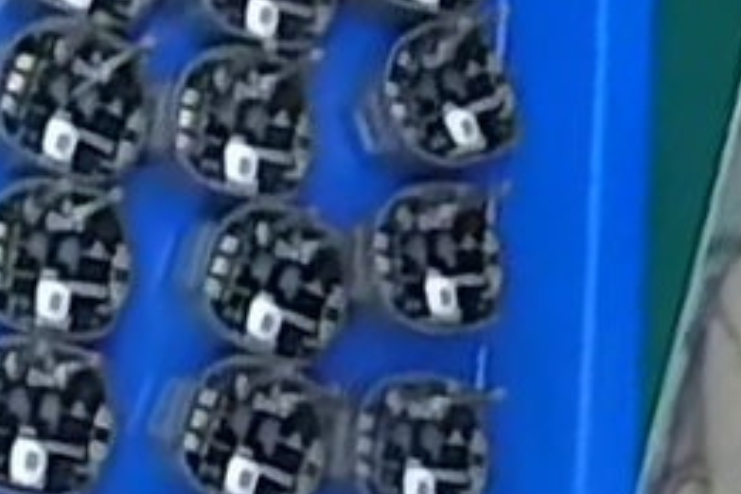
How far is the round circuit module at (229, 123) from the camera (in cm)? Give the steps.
Edge pixels: (238, 47), (238, 201)
Actual size: about 2.6 cm
Size in the image = 201 - 47 = 154 px
Focal length: about 1900 px
Depth = focal length * actual size / size in the image = 1900 * 2.6 / 154 = 32.1 cm
